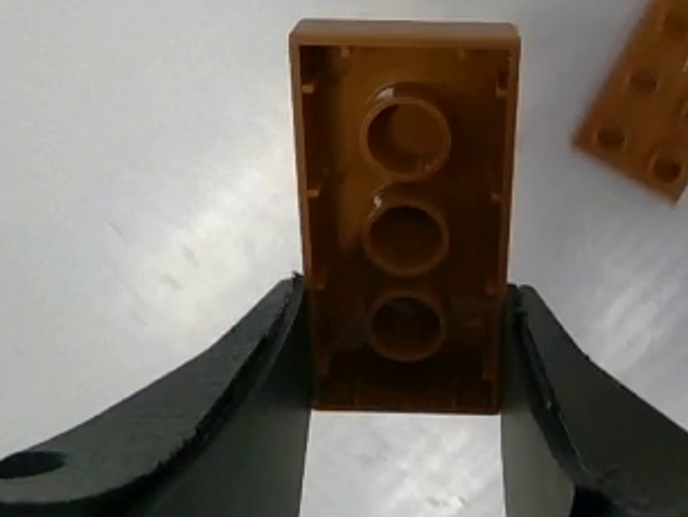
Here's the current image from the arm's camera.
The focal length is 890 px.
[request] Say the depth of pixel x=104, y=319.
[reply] It's 26.9 cm away.
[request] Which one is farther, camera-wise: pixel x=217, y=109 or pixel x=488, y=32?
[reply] Farther: pixel x=217, y=109
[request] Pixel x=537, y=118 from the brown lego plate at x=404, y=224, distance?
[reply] About 10.9 cm, straight-line.
